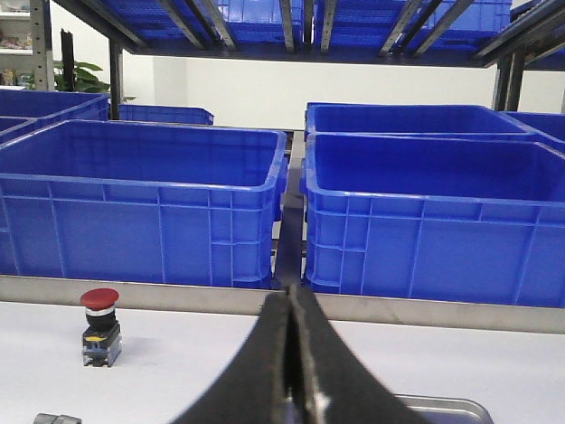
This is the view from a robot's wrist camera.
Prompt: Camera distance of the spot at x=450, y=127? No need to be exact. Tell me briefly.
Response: Depth: 111 cm.

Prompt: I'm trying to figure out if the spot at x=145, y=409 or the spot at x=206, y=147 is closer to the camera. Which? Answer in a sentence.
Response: Pretty sure it's the spot at x=145, y=409.

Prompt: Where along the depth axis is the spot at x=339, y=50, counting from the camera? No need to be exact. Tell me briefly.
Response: Roughly 233 cm.

